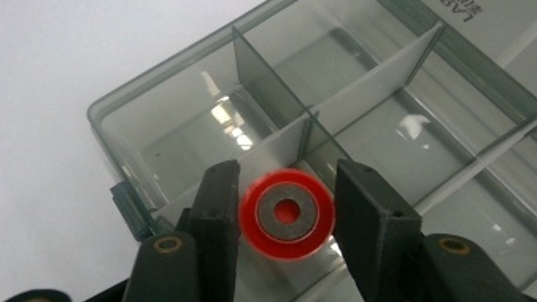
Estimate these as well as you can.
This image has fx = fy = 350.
[request] would the small red wheel be more than 1.9 inches across
(yes/no)
[reply] No
